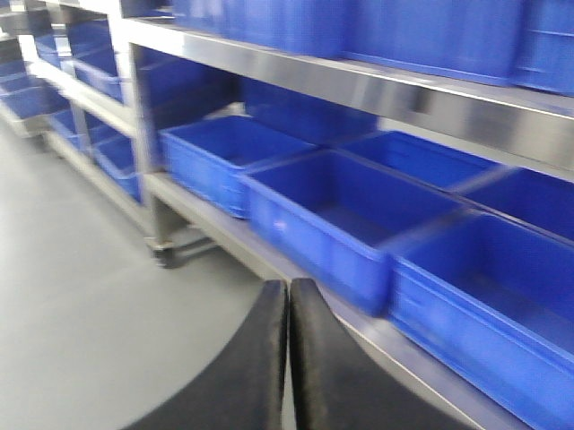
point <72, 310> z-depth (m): 1.505
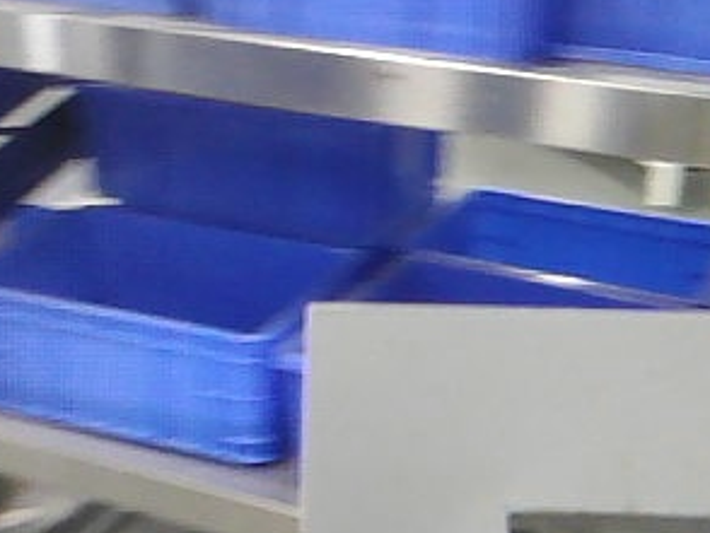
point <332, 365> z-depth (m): 0.114
